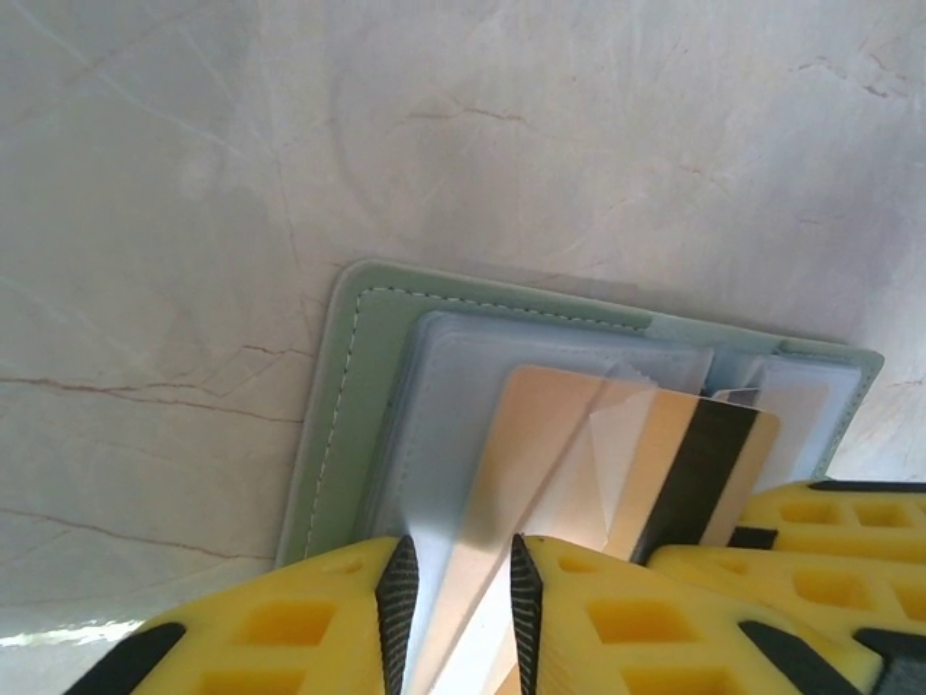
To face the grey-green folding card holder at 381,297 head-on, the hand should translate 0.4in to the left and 1.7in up.
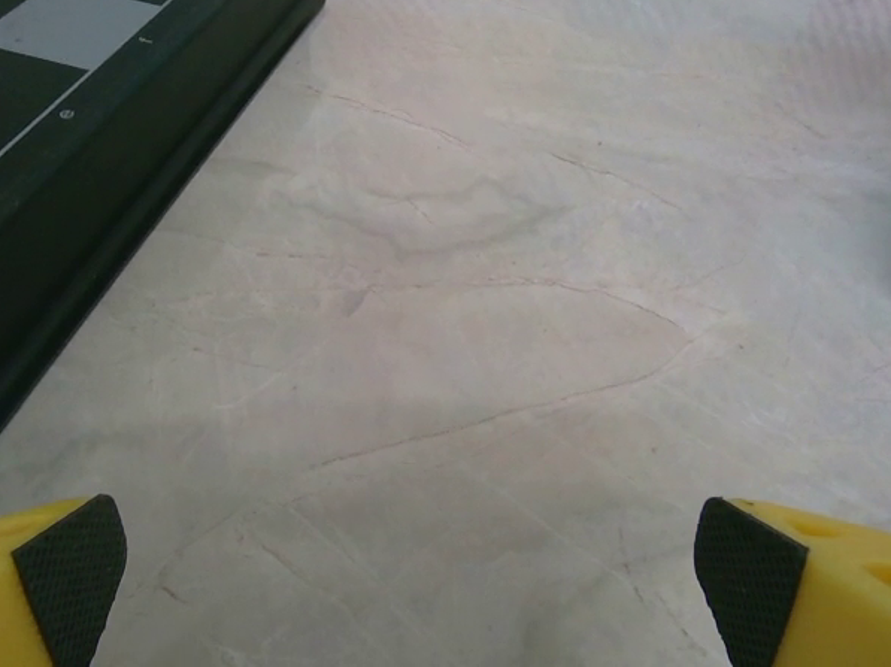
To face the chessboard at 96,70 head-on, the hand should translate 3.5in to the left and 2.4in up.
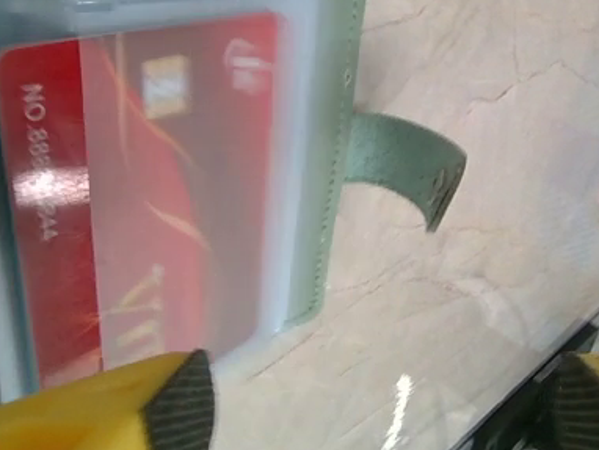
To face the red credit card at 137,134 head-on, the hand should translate 1.7in to the left and 1.1in up.
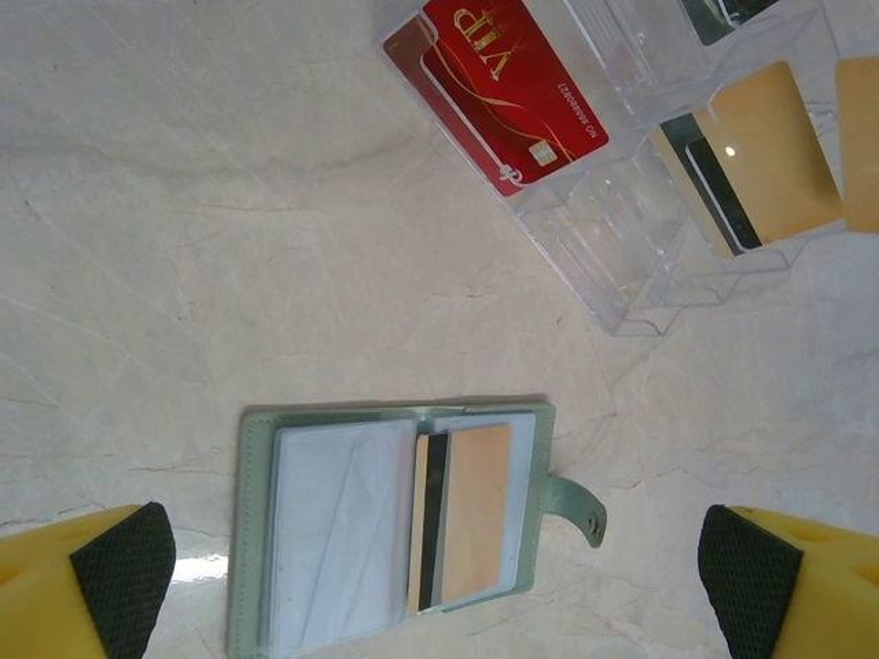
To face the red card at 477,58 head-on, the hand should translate 0.7in to the right and 3.0in up.
